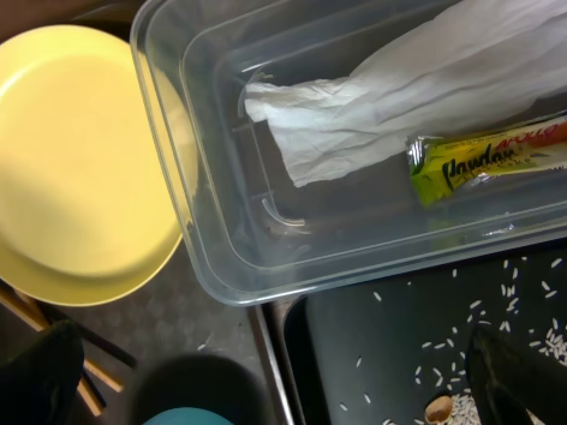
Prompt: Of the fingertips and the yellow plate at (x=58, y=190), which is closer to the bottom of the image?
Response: the fingertips

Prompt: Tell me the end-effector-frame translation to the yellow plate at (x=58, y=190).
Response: 15.4 cm left, 2.9 cm down, 18.9 cm forward

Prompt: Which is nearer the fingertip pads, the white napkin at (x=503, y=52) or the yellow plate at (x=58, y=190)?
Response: white napkin

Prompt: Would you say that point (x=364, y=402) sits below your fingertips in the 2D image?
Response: yes

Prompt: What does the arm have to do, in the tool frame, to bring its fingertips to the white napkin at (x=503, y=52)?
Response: 12.6 cm right, 6.4 cm up, 15.5 cm forward

